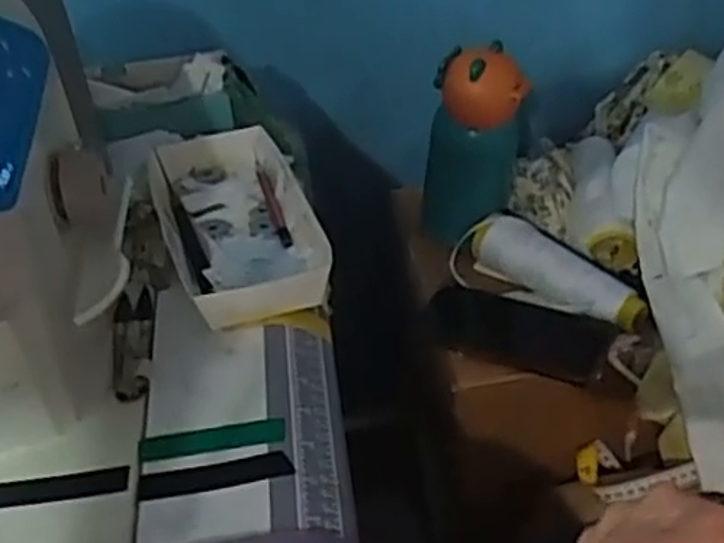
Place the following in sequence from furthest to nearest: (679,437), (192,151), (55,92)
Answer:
(679,437)
(192,151)
(55,92)

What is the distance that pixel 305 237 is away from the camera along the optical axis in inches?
24.63

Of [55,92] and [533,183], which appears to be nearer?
[55,92]

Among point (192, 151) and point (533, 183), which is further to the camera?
point (533, 183)

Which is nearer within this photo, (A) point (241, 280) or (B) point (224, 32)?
(A) point (241, 280)

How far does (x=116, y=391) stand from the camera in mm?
535

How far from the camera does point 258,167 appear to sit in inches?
27.91

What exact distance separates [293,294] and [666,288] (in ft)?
1.141

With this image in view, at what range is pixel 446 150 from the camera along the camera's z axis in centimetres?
85.9

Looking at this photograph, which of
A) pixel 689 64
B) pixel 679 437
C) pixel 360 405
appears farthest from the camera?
pixel 360 405

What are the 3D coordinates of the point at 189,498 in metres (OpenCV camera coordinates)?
(-0.088, 0.116, 0.468)

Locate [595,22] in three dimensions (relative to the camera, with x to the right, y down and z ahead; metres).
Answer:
(0.296, -0.315, 1.138)

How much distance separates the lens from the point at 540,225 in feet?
3.031

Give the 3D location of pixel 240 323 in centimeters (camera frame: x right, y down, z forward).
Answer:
(-7.6, 3.2, 57.3)

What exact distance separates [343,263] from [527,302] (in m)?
0.338

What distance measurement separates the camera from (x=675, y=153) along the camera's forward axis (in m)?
0.806

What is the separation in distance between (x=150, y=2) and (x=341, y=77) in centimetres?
28.2

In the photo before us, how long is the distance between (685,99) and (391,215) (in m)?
0.351

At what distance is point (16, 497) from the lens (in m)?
0.484

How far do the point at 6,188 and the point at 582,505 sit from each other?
0.611 meters

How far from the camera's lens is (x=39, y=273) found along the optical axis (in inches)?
18.44

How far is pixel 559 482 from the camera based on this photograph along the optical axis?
86.9 centimetres

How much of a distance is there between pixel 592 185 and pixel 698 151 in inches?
5.86
